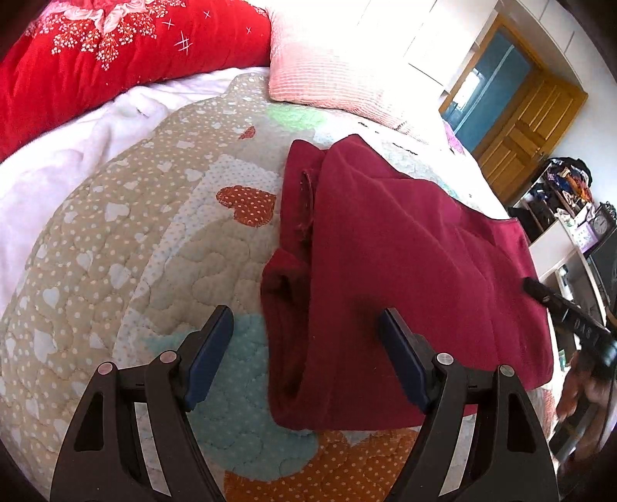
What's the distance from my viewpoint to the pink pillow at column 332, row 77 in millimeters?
281
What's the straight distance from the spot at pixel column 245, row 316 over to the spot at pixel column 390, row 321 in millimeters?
73
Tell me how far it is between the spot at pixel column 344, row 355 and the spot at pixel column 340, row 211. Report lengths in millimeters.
80
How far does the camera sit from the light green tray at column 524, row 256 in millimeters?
no light green tray visible
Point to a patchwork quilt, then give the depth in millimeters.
column 127, row 247, 113 mm
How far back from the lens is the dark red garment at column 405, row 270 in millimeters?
136
